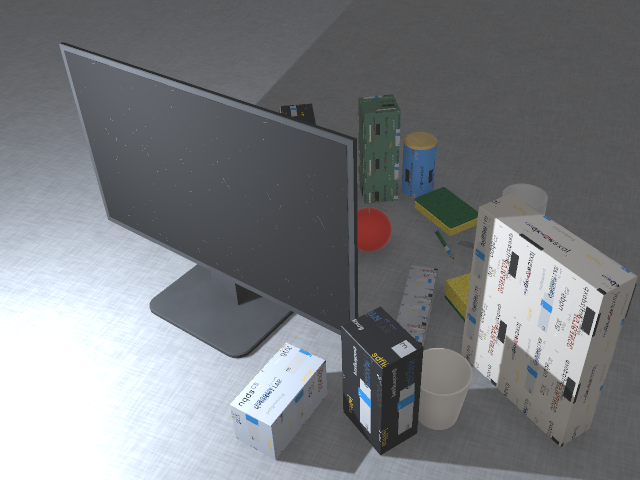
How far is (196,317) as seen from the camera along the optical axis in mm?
1177

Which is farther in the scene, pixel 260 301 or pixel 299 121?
pixel 260 301

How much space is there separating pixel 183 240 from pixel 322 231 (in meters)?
0.33

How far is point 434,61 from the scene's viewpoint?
6.397 feet

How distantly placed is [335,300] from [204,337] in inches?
10.17

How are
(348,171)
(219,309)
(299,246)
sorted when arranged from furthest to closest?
(219,309) > (299,246) > (348,171)

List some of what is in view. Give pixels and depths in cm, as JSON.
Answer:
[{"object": "cup", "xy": [443, 379], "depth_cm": 101.7}, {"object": "monitor", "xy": [224, 200], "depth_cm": 104.0}]

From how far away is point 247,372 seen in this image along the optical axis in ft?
3.58

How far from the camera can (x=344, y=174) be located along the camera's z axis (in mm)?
859

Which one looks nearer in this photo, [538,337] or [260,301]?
[538,337]

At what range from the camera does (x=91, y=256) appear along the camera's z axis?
4.369 ft

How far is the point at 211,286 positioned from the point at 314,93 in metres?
0.77

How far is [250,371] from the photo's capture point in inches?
43.02

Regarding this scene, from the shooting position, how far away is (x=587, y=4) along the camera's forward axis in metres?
2.24

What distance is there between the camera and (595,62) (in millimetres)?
1905

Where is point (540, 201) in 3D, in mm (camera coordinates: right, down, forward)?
(409, -71, 1312)

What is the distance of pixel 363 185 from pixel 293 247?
454mm

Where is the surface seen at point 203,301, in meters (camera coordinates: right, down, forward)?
(-0.199, 0.105, 1.207)
